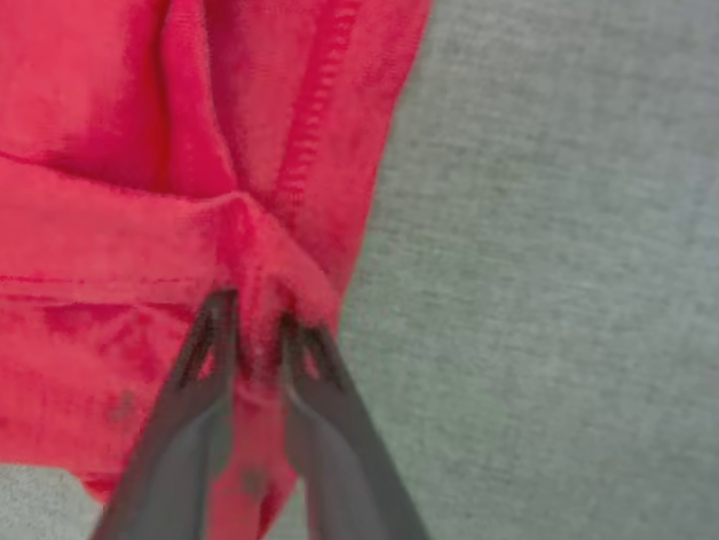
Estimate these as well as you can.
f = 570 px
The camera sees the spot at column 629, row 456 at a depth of 4.9 inches.
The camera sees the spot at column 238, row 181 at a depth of 4.0 inches.
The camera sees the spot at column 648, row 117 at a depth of 4.3 inches.
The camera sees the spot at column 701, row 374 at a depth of 4.7 inches.
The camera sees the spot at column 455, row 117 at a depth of 4.2 inches.
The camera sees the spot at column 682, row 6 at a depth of 4.2 inches.
